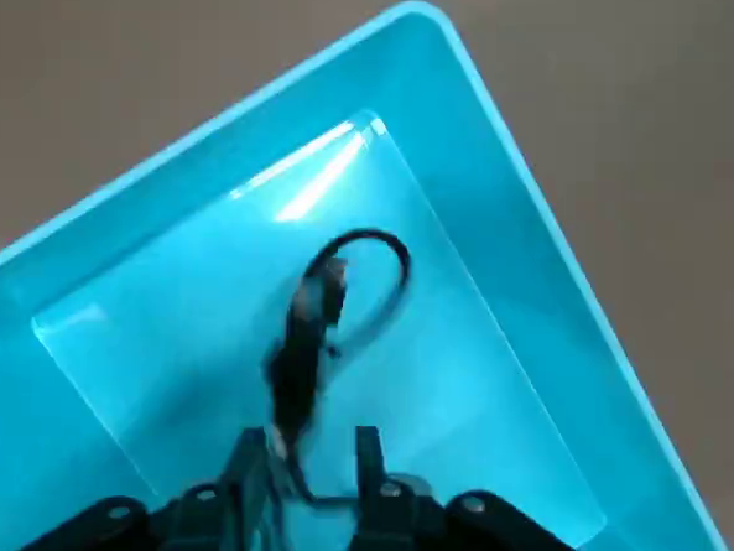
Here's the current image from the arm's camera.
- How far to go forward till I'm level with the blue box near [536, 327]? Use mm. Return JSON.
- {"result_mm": 81}
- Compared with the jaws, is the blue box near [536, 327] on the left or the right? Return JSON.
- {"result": "right"}
